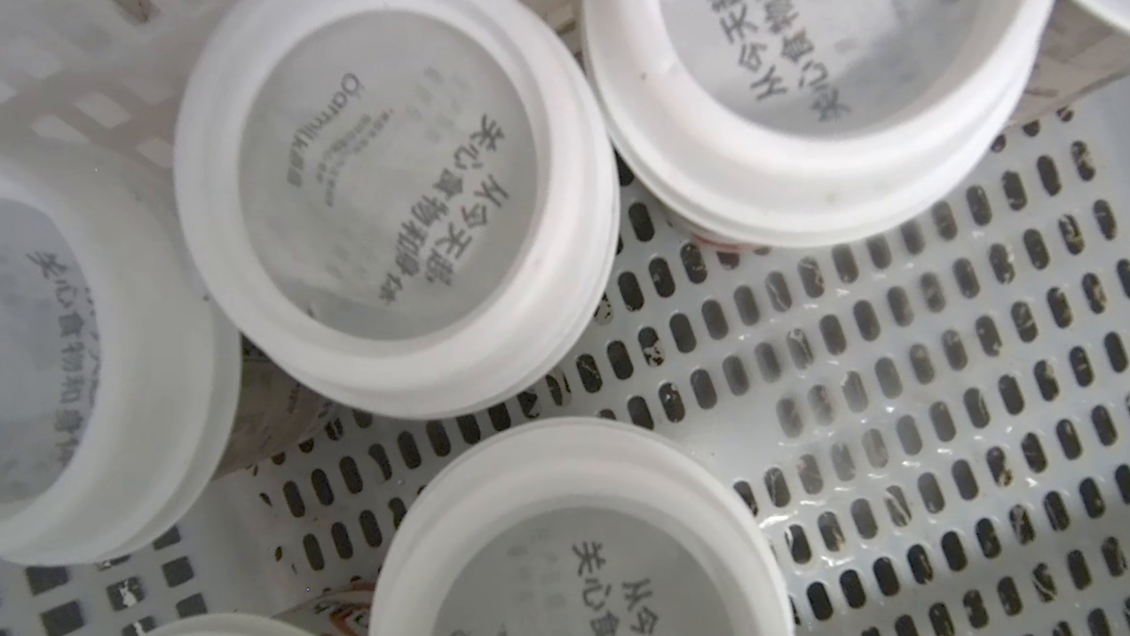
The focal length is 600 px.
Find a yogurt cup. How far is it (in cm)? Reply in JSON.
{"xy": [395, 172], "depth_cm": 9.8}
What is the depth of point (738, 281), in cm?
16.6
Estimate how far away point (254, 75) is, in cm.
9.2
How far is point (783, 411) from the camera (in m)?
0.165
